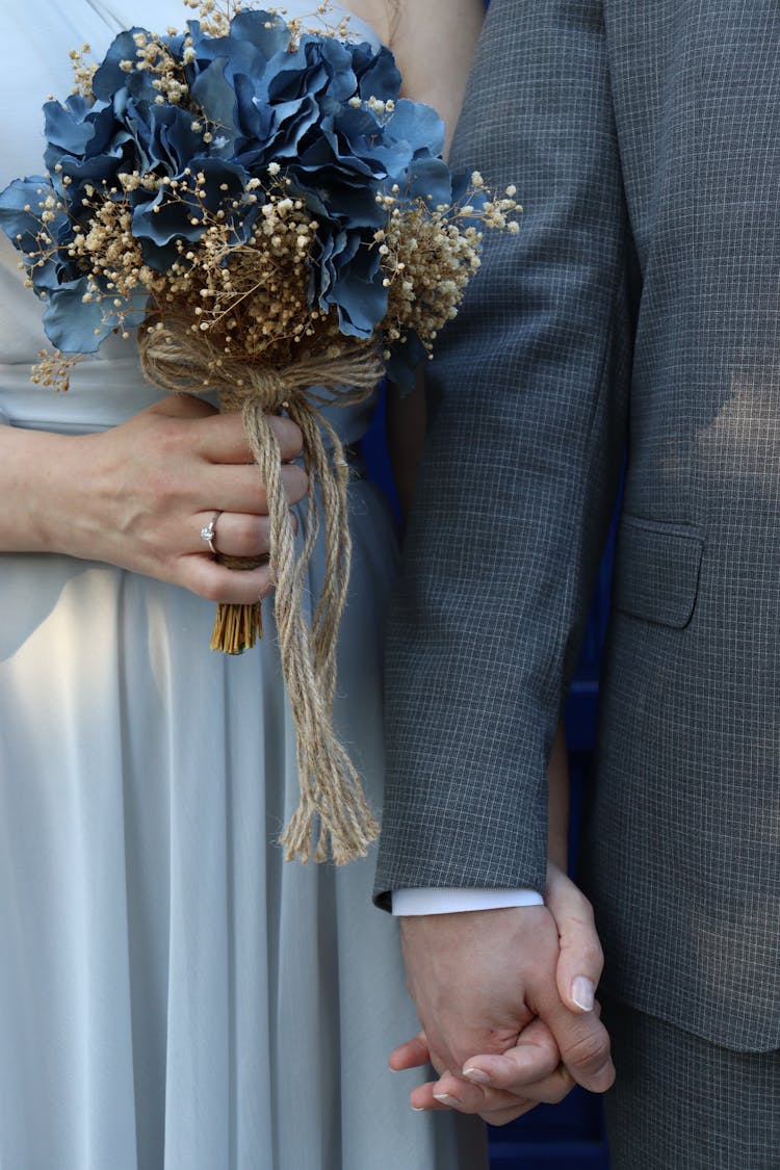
From end to end, how long is the jute rope knot? Give it in mm. Tell me briefly.
Approximately 245 millimeters.
Not the pixel distance, the real one: how far is the jute rope knot at pixel <289, 569> from the white shirt cuff at pixel <460, 900>? Give it in mm. Tell me briefly.
Around 192 millimeters, point to point.
Longest side of the white shirt cuff — how long? Give it in mm. Answer in a sentence.
My estimate is 76 millimeters.
Judging by the image, how wide do you think the jute rope knot is? Give it in mm. Tell me briefly.
58 millimeters wide.
